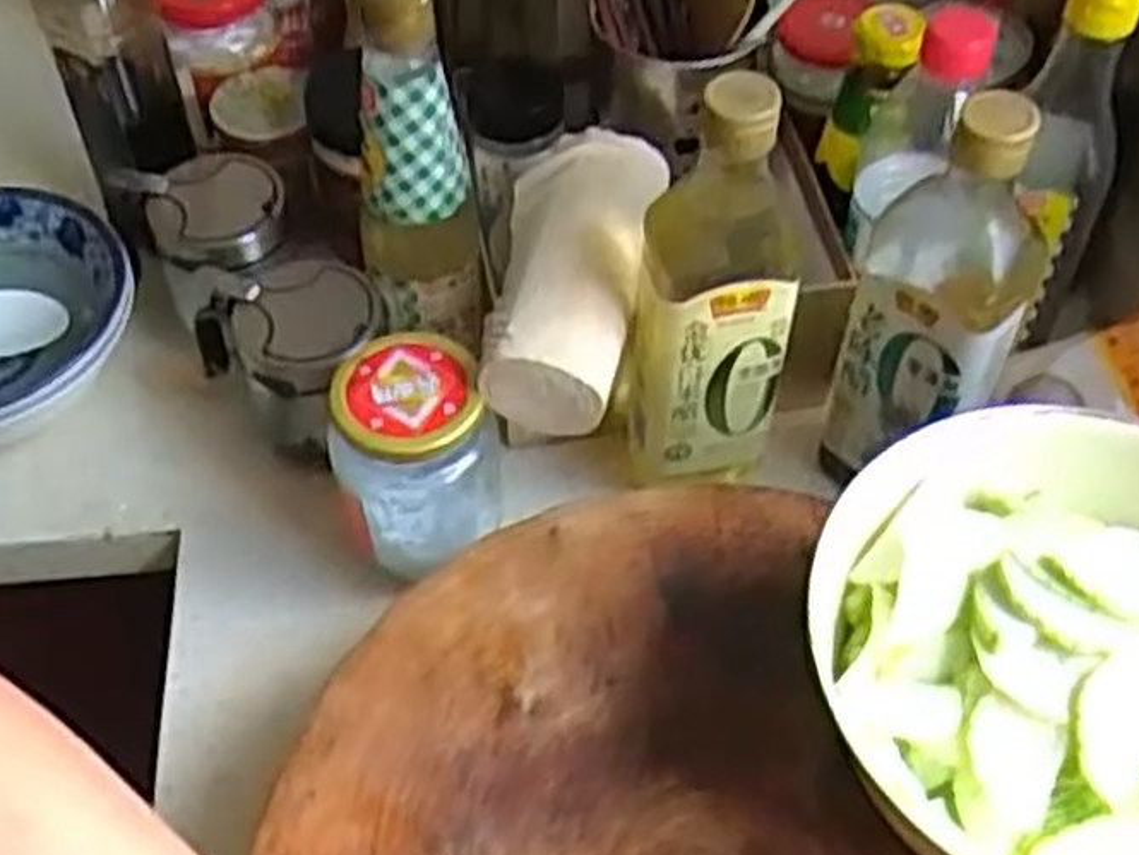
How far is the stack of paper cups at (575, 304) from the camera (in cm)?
63.8
